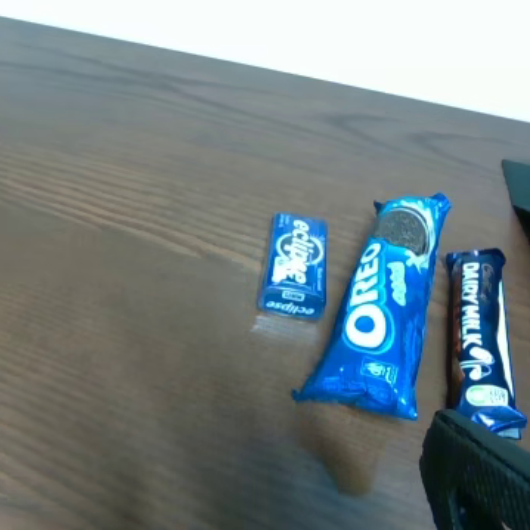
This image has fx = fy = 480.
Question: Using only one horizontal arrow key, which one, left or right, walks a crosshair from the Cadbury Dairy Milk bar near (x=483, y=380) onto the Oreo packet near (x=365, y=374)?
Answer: Left.

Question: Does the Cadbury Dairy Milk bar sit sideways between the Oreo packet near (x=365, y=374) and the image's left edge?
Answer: No.

